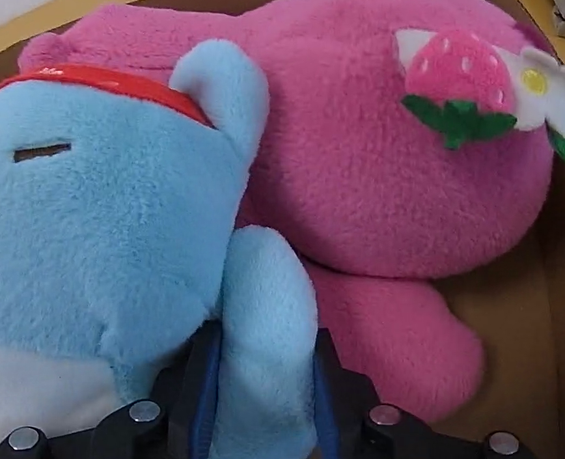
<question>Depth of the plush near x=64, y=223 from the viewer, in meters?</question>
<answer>Roughly 0.076 m.</answer>
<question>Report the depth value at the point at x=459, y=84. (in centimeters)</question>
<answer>Roughly 7.9 cm.</answer>
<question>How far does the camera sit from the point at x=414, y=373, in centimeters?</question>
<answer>Roughly 12.8 cm.</answer>
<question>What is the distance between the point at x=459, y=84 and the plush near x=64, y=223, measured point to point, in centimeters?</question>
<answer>Roughly 9.1 cm.</answer>
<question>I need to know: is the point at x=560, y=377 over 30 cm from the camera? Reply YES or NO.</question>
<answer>NO.</answer>
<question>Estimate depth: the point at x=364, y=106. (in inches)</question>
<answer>Roughly 4.3 in.</answer>
